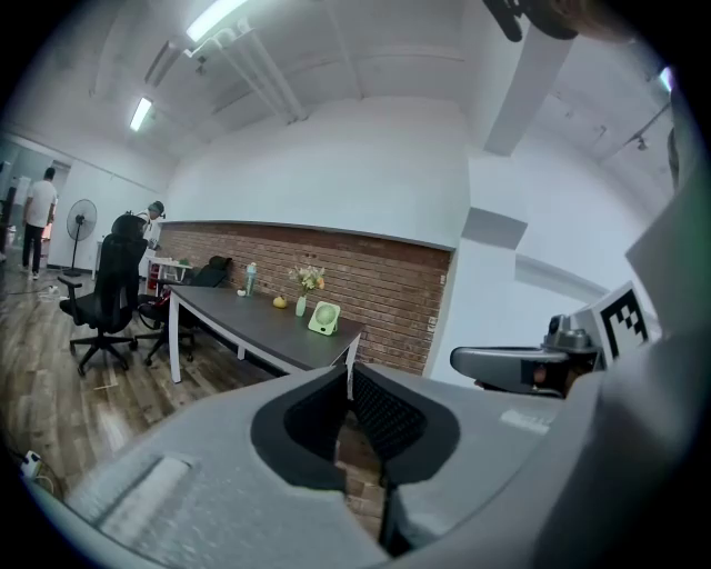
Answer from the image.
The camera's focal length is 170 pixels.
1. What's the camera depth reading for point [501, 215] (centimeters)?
Around 75.7 cm.
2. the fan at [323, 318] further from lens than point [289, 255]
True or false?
False.
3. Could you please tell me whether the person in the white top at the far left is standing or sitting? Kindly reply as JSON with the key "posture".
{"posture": "standing"}
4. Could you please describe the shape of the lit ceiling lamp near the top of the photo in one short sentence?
The lit ceiling lamp is long, straight and narrow.
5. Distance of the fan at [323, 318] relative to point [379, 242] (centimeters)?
Around 75.0 cm.
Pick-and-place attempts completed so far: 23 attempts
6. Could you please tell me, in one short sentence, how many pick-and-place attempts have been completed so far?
So far, 23 attempts have been completed.
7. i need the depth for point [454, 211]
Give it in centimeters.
Around 102.7 cm.
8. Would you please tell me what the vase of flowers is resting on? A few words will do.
On the dark-topped table
